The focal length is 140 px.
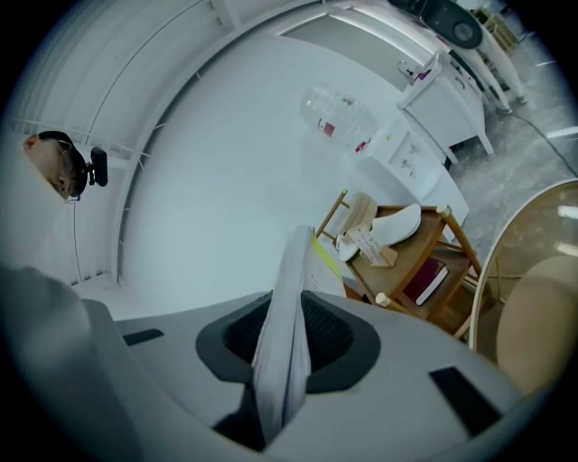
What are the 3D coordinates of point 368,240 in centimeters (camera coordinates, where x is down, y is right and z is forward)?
(4.0, 22.0, 35.0)

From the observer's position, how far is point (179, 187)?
1.033m

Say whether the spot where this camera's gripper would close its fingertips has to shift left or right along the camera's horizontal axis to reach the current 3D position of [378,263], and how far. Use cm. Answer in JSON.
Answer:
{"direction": "right", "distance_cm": 27.2}

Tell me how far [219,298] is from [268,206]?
0.980 meters

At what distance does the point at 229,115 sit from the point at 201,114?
13.75 inches

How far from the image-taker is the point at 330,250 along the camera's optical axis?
985mm

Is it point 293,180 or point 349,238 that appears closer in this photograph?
point 349,238

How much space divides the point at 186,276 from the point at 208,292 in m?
0.284

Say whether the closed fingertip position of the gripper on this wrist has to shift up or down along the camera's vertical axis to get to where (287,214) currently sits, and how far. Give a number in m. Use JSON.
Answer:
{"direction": "up", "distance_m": 0.140}

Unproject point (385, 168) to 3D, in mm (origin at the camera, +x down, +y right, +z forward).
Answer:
(-305, 498, 599)

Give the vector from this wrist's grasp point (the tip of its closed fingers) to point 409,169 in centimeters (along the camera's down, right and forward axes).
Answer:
(-36.2, 65.0, 45.6)

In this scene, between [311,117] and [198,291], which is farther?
[198,291]

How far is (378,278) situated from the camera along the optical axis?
337 mm

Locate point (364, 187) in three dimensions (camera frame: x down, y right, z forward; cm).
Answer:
(-28.8, 54.3, 90.9)

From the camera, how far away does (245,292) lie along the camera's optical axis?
1.074 m

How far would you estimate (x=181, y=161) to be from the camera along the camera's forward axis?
3.305 feet

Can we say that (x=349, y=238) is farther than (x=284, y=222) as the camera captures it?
No

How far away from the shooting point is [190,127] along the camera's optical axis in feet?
3.174

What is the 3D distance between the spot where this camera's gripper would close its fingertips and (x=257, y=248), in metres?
0.958

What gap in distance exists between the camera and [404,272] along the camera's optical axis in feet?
0.841

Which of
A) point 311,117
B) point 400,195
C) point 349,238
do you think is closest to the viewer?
point 349,238

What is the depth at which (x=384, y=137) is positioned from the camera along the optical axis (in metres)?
0.541

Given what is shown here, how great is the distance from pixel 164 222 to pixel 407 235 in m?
1.766

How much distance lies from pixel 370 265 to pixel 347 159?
81.1 centimetres

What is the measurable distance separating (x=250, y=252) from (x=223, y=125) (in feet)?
3.631

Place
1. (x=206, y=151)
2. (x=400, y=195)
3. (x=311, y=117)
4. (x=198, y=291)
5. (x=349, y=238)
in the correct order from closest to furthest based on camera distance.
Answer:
(x=349, y=238)
(x=311, y=117)
(x=400, y=195)
(x=206, y=151)
(x=198, y=291)

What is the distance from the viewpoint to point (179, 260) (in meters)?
1.109
